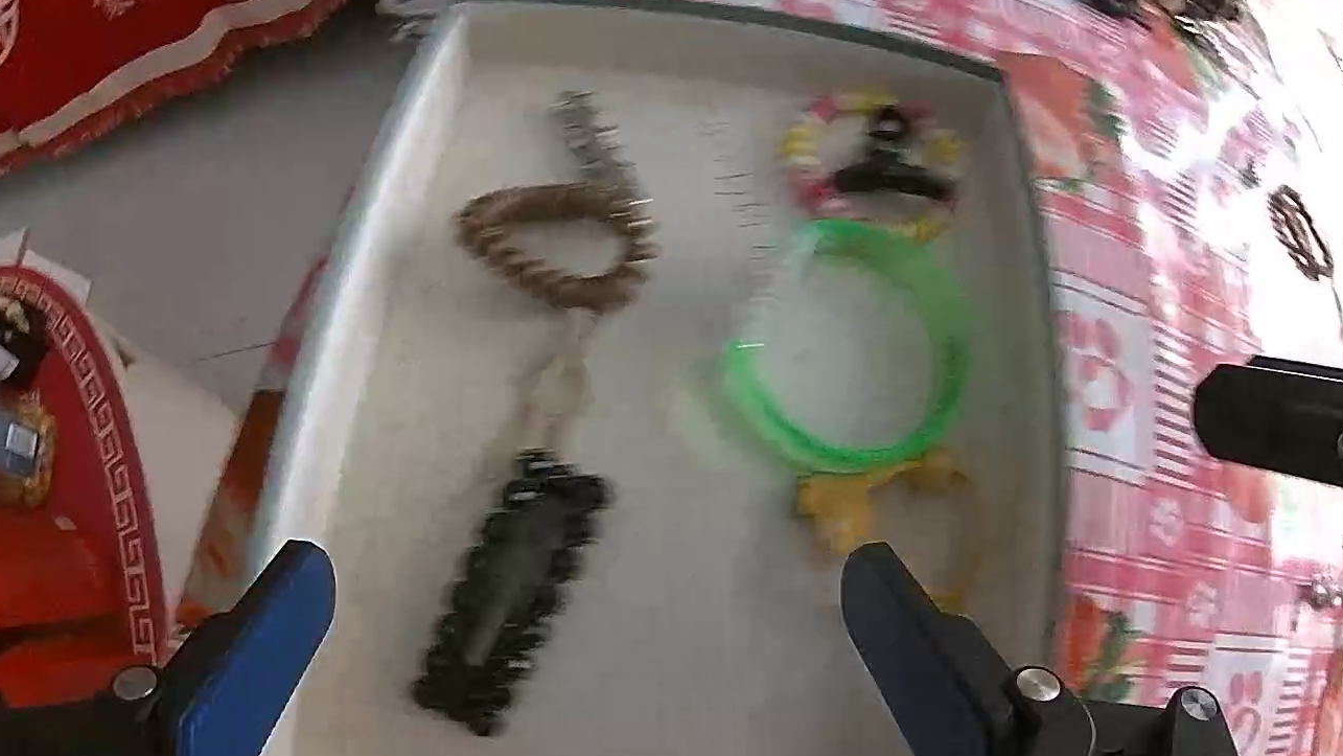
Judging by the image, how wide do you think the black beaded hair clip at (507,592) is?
2.7 centimetres

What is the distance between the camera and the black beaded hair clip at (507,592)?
16.2 centimetres

